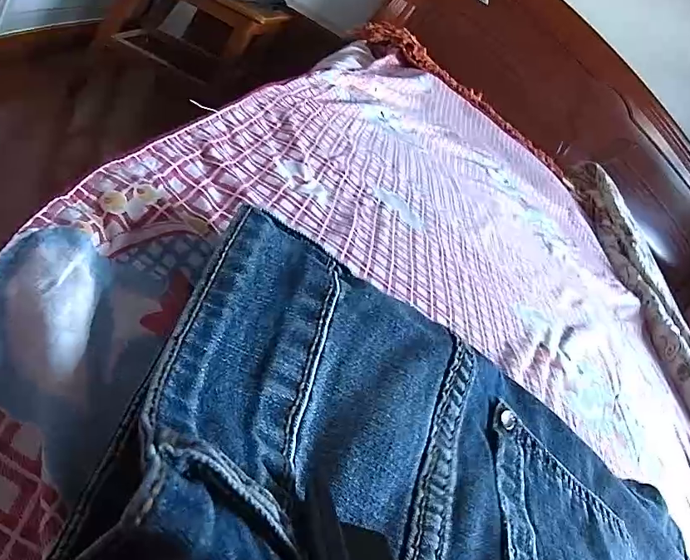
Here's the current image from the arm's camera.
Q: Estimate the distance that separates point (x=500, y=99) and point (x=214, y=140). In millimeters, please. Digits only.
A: 1745
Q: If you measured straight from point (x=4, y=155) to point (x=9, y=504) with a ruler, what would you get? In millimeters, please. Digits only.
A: 982
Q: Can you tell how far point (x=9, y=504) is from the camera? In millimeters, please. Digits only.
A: 84
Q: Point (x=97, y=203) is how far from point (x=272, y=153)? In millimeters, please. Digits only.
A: 158
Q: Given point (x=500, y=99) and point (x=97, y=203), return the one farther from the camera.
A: point (x=500, y=99)
